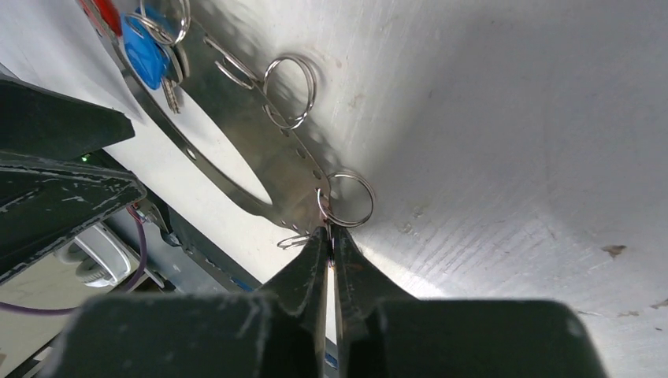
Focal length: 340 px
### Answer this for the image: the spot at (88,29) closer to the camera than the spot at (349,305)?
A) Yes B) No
B) No

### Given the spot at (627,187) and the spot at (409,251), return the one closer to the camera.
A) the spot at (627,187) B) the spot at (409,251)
A) the spot at (627,187)

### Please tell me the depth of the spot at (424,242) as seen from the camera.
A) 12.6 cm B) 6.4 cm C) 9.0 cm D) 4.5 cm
A) 12.6 cm

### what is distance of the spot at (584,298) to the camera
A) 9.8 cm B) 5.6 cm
A) 9.8 cm

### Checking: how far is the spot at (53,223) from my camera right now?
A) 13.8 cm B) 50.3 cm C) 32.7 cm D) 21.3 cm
A) 13.8 cm

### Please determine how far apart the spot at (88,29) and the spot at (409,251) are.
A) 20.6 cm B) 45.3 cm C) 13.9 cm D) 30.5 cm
A) 20.6 cm

